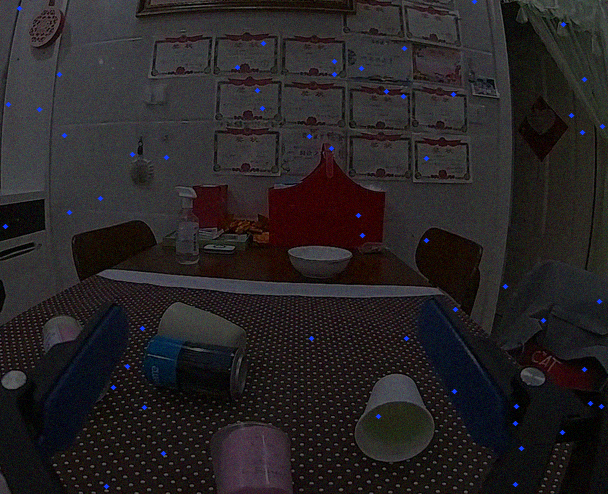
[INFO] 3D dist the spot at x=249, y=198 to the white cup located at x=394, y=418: 124 centimetres
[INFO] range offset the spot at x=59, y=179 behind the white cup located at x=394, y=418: 109 centimetres
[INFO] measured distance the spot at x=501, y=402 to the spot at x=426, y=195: 152 centimetres
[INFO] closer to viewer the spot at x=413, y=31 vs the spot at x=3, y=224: The spot at x=3, y=224
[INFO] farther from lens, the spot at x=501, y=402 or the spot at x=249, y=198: The spot at x=249, y=198
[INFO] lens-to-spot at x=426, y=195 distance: 149 centimetres
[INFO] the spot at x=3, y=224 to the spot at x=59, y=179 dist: 39 centimetres
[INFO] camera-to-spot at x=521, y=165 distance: 221 centimetres
